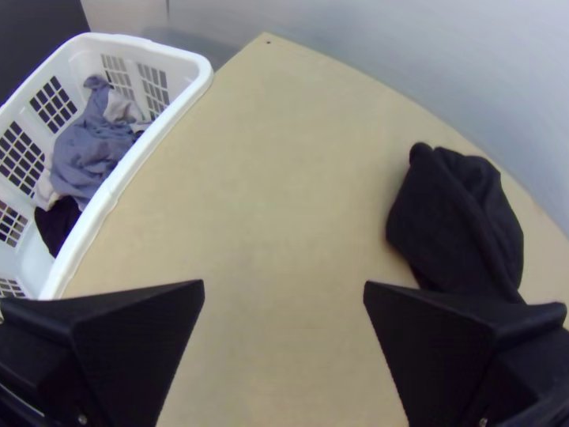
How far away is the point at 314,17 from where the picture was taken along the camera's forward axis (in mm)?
437

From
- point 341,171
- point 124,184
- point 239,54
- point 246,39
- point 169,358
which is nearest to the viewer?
point 169,358

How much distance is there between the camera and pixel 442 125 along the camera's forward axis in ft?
1.206

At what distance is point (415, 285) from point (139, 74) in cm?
53.3

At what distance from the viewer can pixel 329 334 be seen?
0.238m

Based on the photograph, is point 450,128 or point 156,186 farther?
point 450,128

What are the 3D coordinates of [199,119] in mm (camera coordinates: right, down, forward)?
(-102, -113, 305)

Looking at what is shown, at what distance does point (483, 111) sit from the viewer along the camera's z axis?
412 mm

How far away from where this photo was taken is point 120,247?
23.9 centimetres

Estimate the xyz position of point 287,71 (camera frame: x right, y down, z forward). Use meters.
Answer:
(0.004, -0.204, 0.355)

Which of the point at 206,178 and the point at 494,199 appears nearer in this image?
the point at 494,199

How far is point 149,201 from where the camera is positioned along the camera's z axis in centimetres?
26.1

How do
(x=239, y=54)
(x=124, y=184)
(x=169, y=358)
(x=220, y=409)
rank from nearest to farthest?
(x=169, y=358) → (x=220, y=409) → (x=124, y=184) → (x=239, y=54)

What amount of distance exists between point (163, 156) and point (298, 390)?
0.280 m

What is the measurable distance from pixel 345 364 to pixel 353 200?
0.567 ft

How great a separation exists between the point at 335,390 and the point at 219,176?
247mm

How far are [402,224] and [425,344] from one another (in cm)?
19.6

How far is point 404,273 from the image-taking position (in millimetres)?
270

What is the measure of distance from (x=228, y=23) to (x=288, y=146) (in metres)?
0.457

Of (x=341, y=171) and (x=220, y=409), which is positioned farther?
(x=341, y=171)

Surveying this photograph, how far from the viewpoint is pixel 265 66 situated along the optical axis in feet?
1.163

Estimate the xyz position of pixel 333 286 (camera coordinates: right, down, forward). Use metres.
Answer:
(0.048, 0.071, 0.256)

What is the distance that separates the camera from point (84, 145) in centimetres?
37.2
